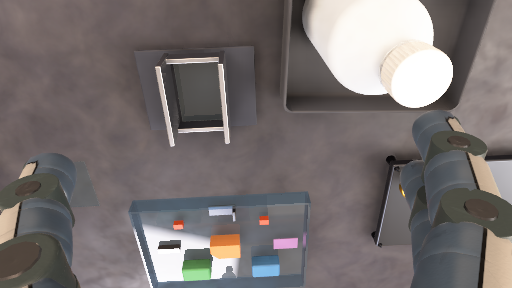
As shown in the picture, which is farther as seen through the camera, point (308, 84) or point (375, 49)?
point (308, 84)

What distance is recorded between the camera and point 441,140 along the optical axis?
94 millimetres

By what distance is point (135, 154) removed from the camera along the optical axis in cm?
40.9

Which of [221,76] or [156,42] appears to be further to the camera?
[156,42]

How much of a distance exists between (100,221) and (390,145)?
389 mm

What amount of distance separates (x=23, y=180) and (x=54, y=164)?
0.010 m

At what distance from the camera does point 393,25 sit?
0.200 meters

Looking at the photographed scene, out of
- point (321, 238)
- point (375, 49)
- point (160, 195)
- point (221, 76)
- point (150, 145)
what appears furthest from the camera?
point (321, 238)

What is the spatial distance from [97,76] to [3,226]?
307mm

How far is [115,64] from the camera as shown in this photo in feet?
1.155

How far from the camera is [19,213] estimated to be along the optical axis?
86 mm

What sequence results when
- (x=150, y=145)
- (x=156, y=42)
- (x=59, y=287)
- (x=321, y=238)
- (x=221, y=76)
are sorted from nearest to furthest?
(x=59, y=287) → (x=221, y=76) → (x=156, y=42) → (x=150, y=145) → (x=321, y=238)

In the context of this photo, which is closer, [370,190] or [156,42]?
[156,42]

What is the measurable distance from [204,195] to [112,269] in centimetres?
20.1

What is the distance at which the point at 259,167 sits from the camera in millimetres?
427

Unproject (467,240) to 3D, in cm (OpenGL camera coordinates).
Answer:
(3.8, -1.7, -6.2)

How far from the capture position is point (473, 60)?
324 mm

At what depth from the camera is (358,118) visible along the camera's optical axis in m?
0.396

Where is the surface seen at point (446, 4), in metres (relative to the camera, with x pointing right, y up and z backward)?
(0.184, 0.135, -0.332)

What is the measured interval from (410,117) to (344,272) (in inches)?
10.77

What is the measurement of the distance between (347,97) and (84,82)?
280 millimetres

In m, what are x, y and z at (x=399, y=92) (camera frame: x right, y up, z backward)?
(0.075, 0.027, -0.180)

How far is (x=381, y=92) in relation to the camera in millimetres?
235
